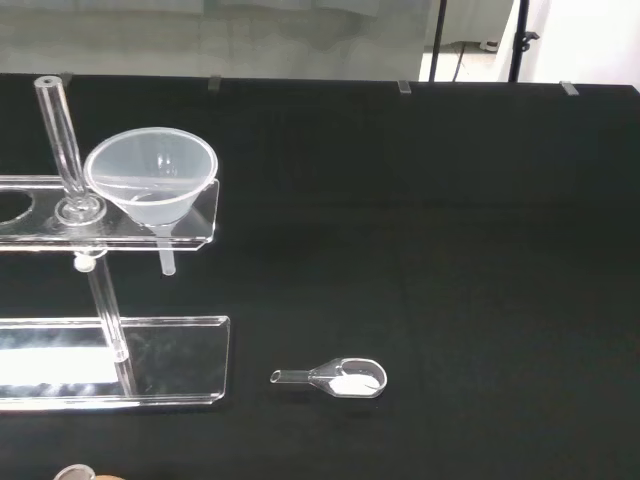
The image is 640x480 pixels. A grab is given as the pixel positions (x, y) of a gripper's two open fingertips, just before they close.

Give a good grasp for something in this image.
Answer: [[355, 406], [365, 353]]

